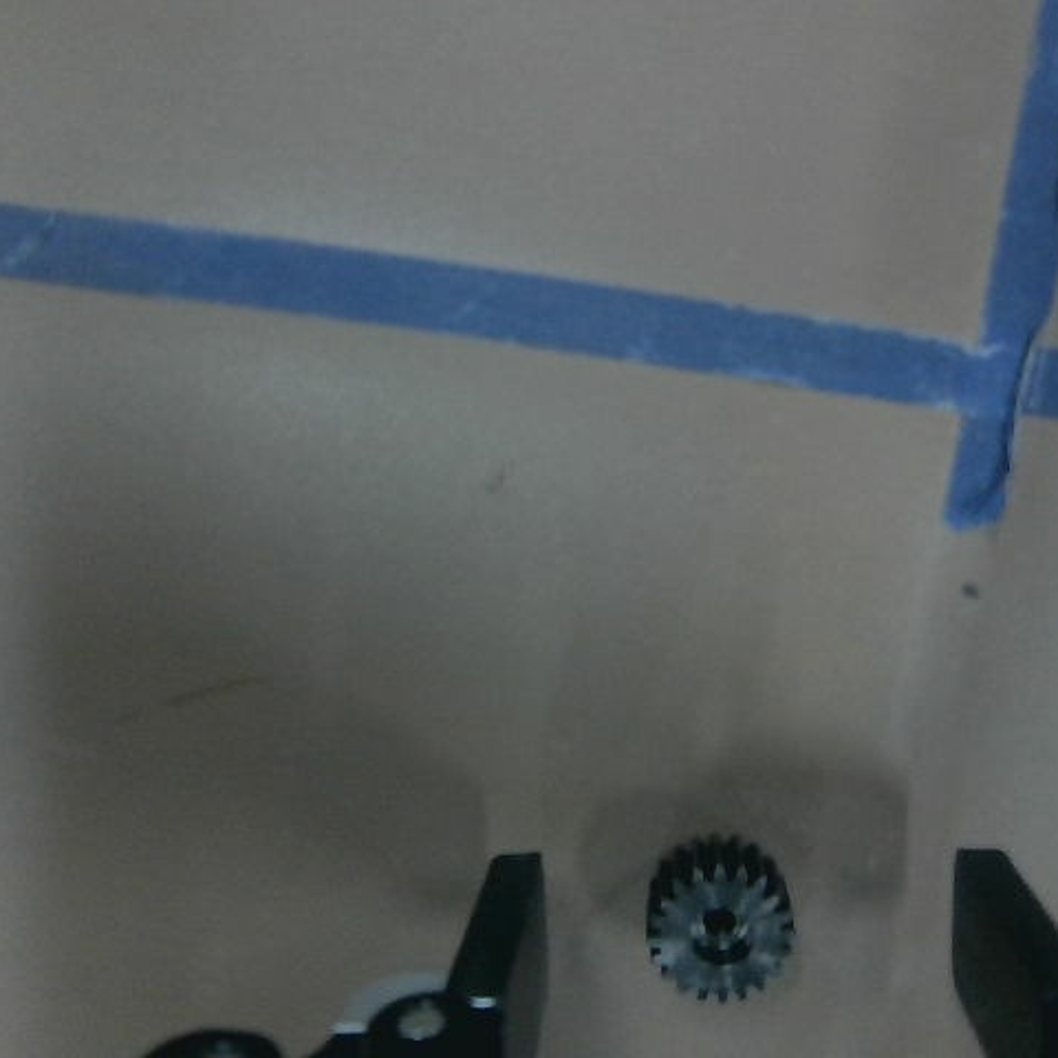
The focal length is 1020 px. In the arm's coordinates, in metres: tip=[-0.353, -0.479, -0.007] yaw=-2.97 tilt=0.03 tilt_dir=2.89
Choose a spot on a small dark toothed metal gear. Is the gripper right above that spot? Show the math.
Small dark toothed metal gear: pixel (717, 904)
Where the gripper would land: (746, 899)
Offset right in the image ≈ -0.005 m
Offset up in the image ≈ 0.003 m
Image right, in the arm's axes = (cos(yaw), sin(yaw)) = (cos(-2.97), sin(-2.97)) = (-0.985, -0.171)
Image up, in the arm's axes = (-sin(yaw), cos(yaw)) = (0.171, -0.985)
Move = offset right · image right + offset up · image up = -0.005 · (-0.985, -0.171) + 0.003 · (0.171, -0.985) = (0.005, -0.002) m
New position = tip + move = (-0.353, -0.479) + (0.005, -0.002) = (-0.348, -0.481) m
Distance to move = √(0.005² + (-0.002)²) = 0.005 m
Lined up (within 0.02 m)? 0.005 < 0.02, so yes
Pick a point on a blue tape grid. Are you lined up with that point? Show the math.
Blue tape grid: pixel (1006, 380)
Where the gripper would land: (746, 899)
Offset right in the image ≈ 0.038 m
Offset up in the image ≈ 0.080 m
Image right, in the arm's axes = (cos(yaw), sin(yaw)) = (cos(-2.97), sin(-2.97)) = (-0.985, -0.171)
Image up, in the arm's axes = (-sin(yaw), cos(yaw)) = (0.171, -0.985)
Move = offset right · image right + offset up · image up = 0.038 · (-0.985, -0.171) + 0.080 · (0.171, -0.985) = (-0.024, -0.085) m
New position = tip + move = (-0.353, -0.479) + (-0.024, -0.085) = (-0.377, -0.564) m
Distance to move = √((-0.024)² + (-0.085)²) = 0.088 m
Lined up (within 0.02 m)? 0.088 ≥ 0.02, so no
